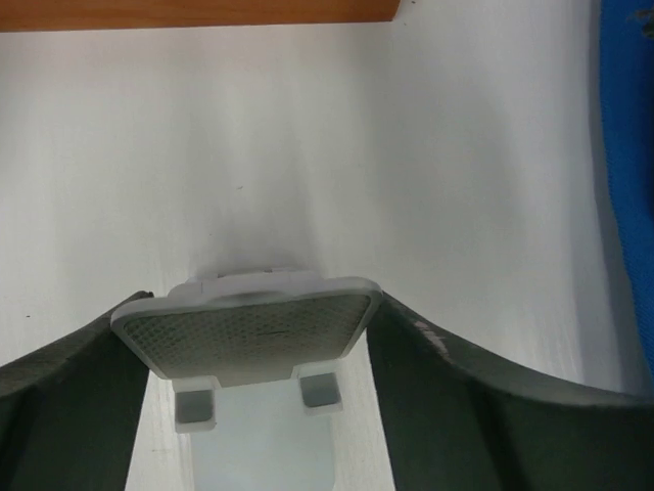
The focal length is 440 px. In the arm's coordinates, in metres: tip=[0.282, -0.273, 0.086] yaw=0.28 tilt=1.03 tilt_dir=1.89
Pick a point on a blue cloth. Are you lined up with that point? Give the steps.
Blue cloth: at (645, 71)
Spot straight below the gripper: (259, 302)
Error right in the image ~ 0.174 m
Error up in the image ~ 0.104 m
Image right, in the arm's axes = (cos(yaw), sin(yaw)) = (cos(0.28), sin(0.28)) = (0.961, 0.276)
Image up, in the arm's axes = (-sin(yaw), cos(yaw)) = (-0.276, 0.961)
Move = error right * image right + error up * image up = 0.174 * (0.961, 0.276) + 0.104 * (-0.276, 0.961) = (0.139, 0.148) m
Target = tip + move = (0.282, -0.273) + (0.139, 0.148) = (0.421, -0.125) m
Distance to move = sqrt(0.139**2 + 0.148**2) = 0.203 m
Lined up (within 0.02 m)? 0.203 >= 0.02, so no
